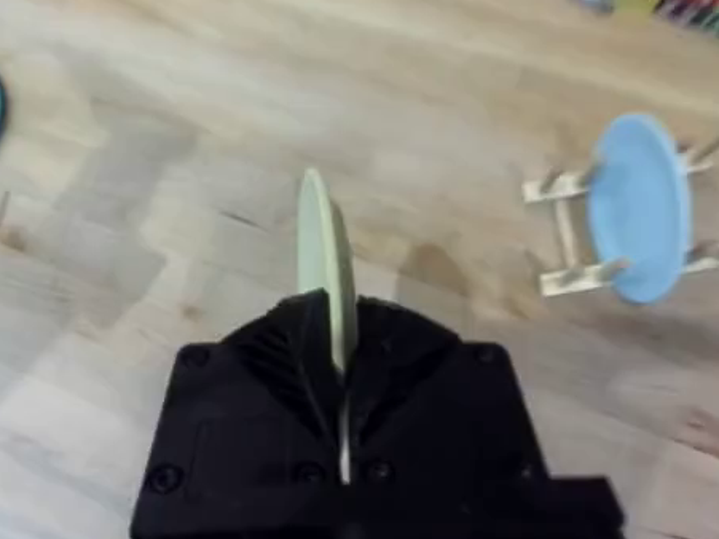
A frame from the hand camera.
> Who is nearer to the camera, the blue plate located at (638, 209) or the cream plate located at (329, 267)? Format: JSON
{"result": "cream plate"}
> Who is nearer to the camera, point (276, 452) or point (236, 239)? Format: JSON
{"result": "point (276, 452)"}
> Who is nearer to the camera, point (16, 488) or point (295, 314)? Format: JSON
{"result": "point (295, 314)"}
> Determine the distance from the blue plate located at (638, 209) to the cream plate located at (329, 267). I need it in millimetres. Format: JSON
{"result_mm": 255}
